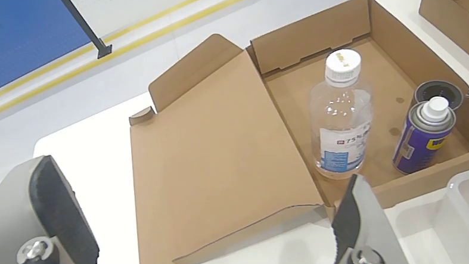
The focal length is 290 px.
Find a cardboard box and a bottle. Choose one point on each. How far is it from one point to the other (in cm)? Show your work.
Cardboard box: at (224, 166), depth ≈ 41.0 cm
Bottle: at (341, 101), depth ≈ 27.8 cm
Difference across the image ≈ 12.5 cm
Depth difference = 41.0 - 27.8 = 13.2 cm
Total distance = √(difference across the image² + depth difference²) = √(12.5² + 13.2²) = 18.2 cm
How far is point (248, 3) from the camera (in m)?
2.068
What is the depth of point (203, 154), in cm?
44.2
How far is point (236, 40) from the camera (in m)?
1.890
